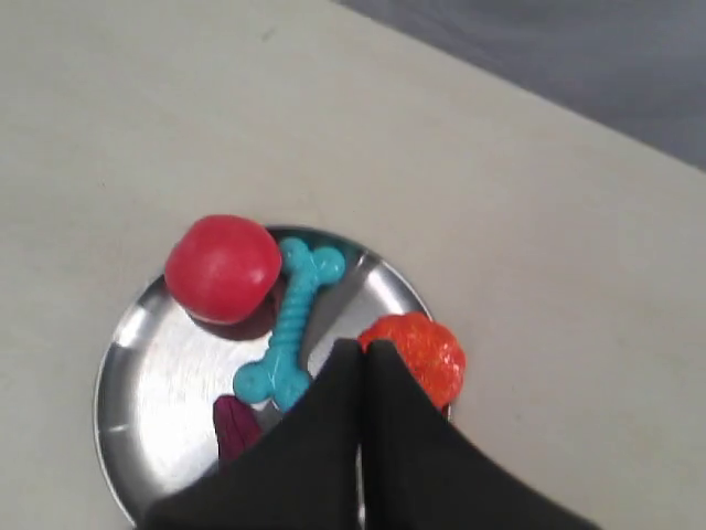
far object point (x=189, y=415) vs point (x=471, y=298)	point (x=471, y=298)
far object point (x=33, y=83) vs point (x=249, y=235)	point (x=33, y=83)
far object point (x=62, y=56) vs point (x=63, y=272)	point (x=62, y=56)
